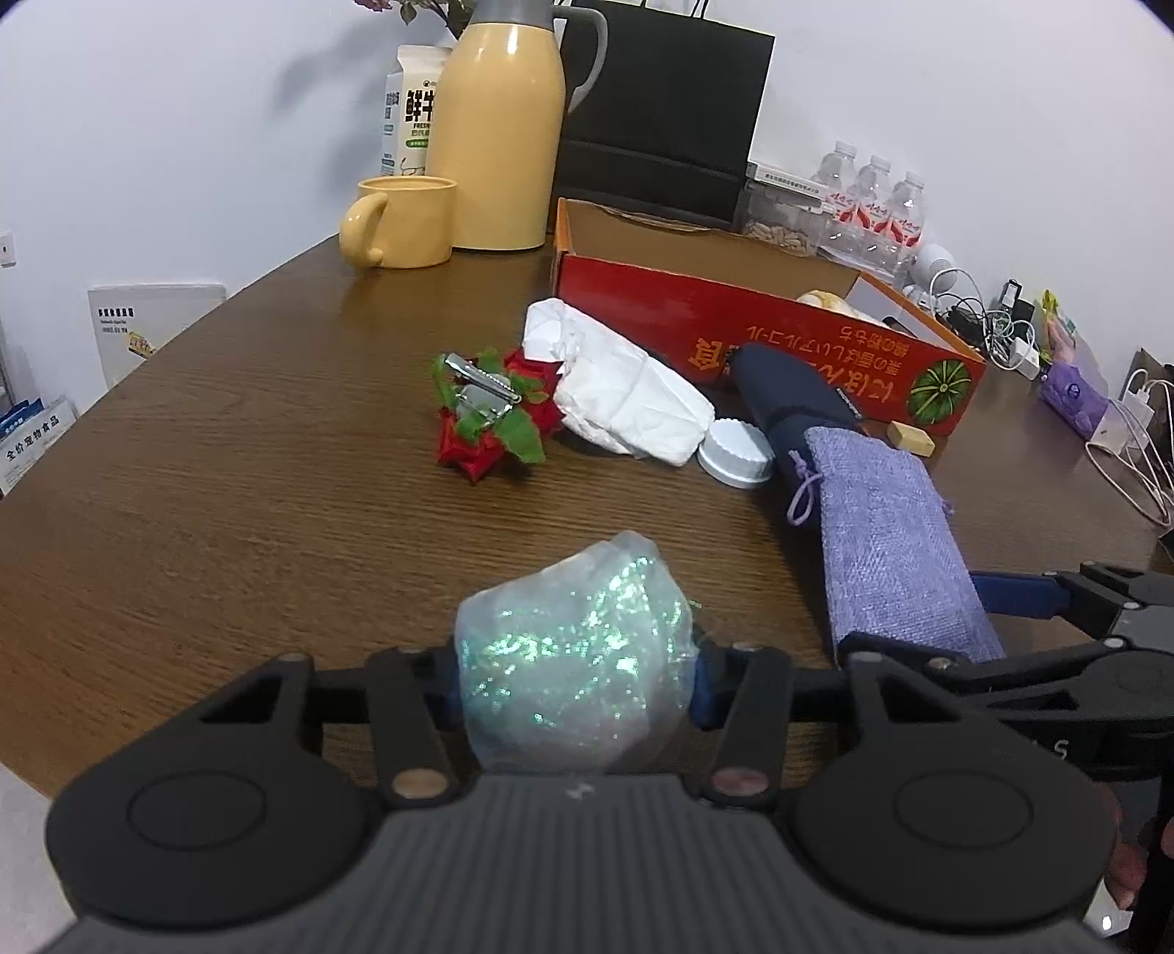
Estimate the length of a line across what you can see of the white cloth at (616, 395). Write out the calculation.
Physical span: about 10.4 cm
Edge pixels: (524, 334), (695, 448)
Span in pixels = sqrt((695 - 524)^2 + (448 - 334)^2) = 206 px
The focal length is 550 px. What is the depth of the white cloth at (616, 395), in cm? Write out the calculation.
Distance from the camera = focal length * physical span / span in pixels = 550 * 10.4 / 206 = 27.8 cm
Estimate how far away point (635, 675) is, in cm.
11.2
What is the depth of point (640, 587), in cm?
12.5
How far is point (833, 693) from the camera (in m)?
0.092
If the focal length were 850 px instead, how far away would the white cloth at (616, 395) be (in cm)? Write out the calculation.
Distance from the camera = focal length * physical span / span in pixels = 850 * 10.4 / 206 = 42.9 cm
